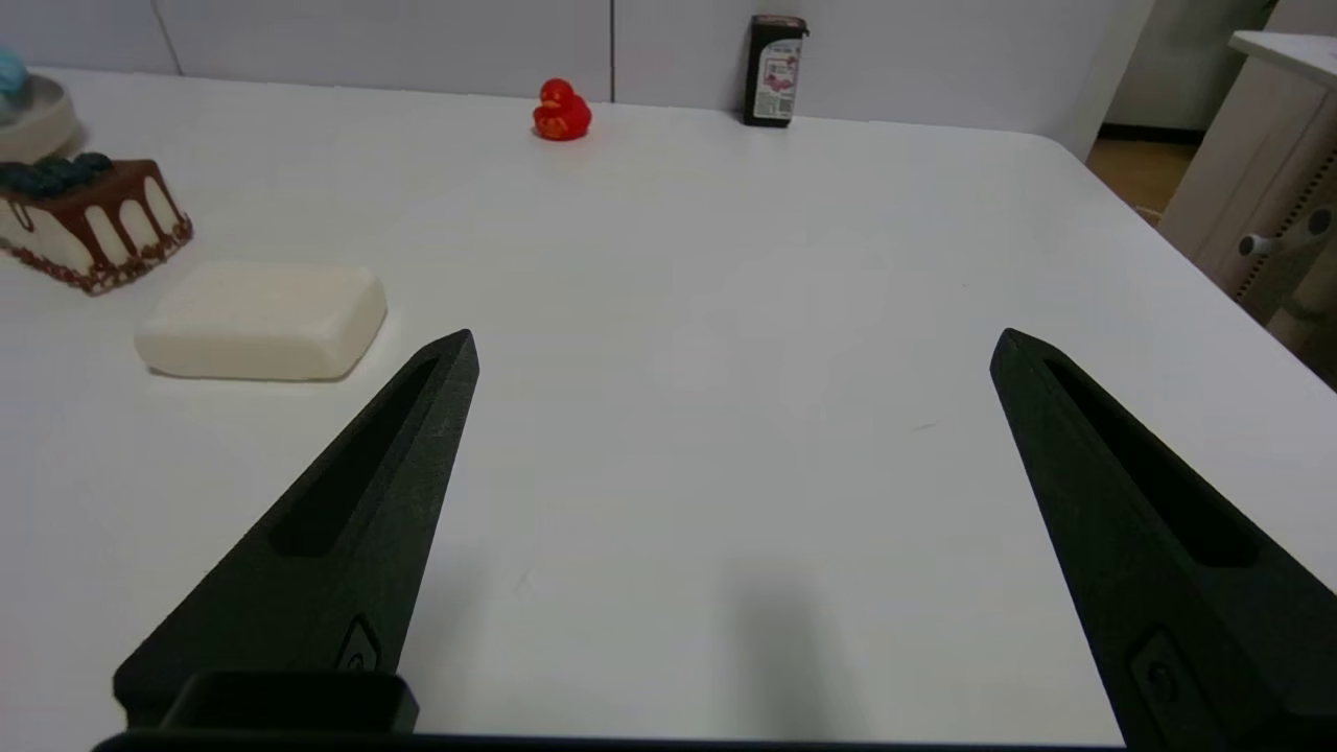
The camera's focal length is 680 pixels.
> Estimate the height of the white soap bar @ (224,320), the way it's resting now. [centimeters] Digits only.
2.6
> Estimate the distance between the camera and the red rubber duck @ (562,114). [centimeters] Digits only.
49.7
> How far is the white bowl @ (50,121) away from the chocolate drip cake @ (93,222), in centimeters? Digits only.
18.0
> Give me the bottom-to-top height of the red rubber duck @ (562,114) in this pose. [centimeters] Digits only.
3.5
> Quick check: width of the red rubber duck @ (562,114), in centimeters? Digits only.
3.9
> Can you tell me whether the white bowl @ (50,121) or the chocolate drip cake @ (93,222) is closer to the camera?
chocolate drip cake
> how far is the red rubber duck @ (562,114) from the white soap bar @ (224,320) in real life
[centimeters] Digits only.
29.9
